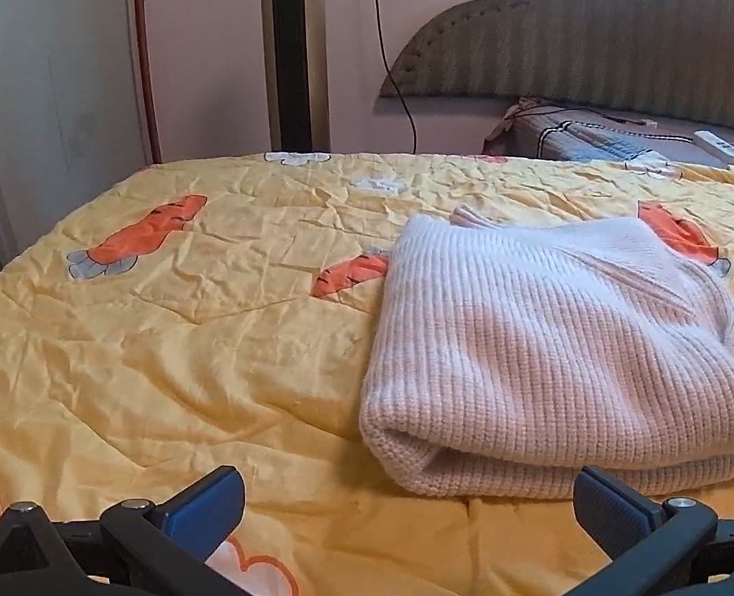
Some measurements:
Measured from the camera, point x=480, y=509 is 22.3 cm away.
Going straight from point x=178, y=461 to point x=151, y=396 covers 6.1 cm.
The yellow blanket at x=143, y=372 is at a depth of 32.0 cm.
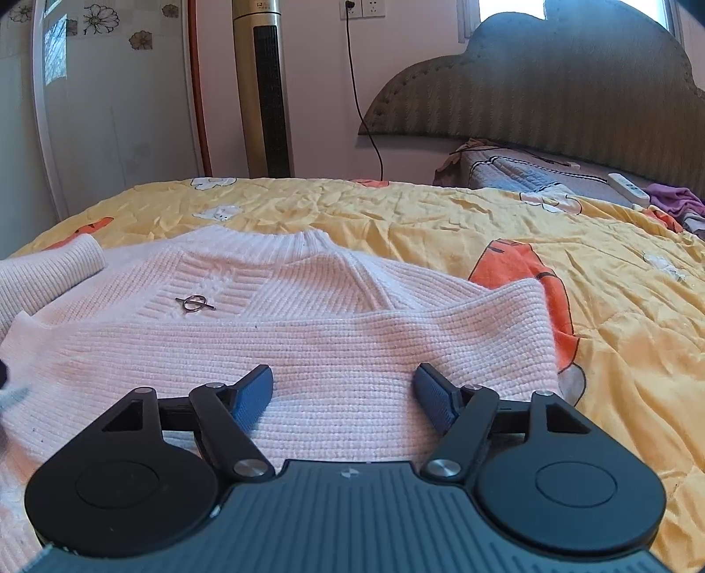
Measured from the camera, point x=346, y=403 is 14.8 cm away.
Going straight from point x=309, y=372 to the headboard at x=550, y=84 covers 128.9 cm.
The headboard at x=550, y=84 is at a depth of 83.3 cm.
